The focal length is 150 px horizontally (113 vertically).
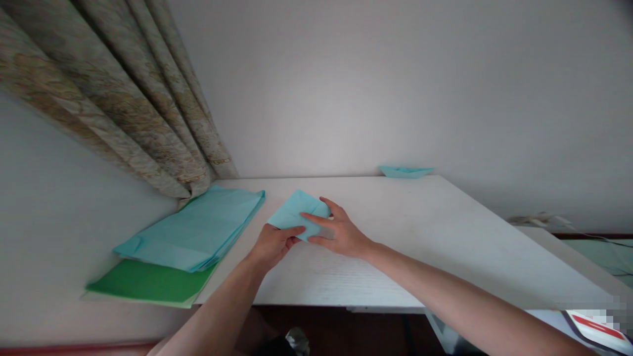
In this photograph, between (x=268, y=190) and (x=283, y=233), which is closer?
(x=283, y=233)

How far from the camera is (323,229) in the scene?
0.326 metres

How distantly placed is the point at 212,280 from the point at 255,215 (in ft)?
0.621

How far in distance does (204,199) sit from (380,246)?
527 mm

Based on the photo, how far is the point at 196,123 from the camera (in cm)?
41.1

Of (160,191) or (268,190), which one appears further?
(268,190)

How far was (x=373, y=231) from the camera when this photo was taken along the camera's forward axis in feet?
1.237

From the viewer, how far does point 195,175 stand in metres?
0.433

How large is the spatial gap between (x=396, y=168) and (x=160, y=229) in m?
0.777

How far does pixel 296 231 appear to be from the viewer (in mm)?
303

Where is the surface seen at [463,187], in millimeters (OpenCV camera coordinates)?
(639, 79, 647)

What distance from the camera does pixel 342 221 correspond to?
0.310m

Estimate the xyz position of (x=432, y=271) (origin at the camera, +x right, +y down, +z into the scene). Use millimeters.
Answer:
(195, 211, 247)

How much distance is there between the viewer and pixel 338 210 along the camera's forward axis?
33.3 centimetres

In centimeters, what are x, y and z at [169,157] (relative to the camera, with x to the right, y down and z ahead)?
(-34.4, -5.1, 36.9)

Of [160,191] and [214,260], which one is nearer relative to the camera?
[214,260]

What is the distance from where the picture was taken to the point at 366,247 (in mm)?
274

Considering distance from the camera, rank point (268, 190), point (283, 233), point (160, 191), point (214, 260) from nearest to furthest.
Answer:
point (283, 233)
point (214, 260)
point (160, 191)
point (268, 190)

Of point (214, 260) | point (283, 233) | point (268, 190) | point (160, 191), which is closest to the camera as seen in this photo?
point (283, 233)

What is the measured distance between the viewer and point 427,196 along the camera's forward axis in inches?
18.22

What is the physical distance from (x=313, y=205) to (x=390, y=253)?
0.177 meters

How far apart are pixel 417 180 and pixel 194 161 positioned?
711mm

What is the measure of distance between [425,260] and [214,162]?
0.680 meters
